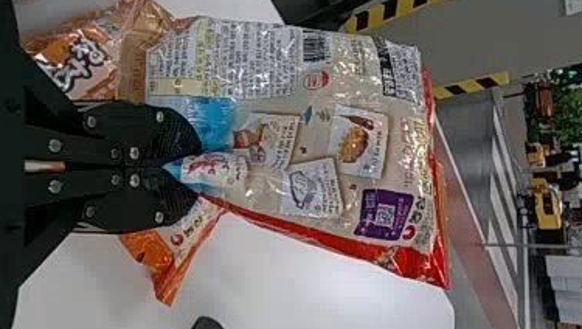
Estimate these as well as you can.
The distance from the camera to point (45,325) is 0.26 metres.
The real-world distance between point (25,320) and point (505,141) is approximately 8.21 metres.
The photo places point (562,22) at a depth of 1.64 metres.
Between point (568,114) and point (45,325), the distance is 10.53 metres.
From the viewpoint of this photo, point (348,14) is 2.14 metres away.
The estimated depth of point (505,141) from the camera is 6.93 metres.
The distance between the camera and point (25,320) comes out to 0.25 metres.
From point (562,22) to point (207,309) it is 2.14 metres.
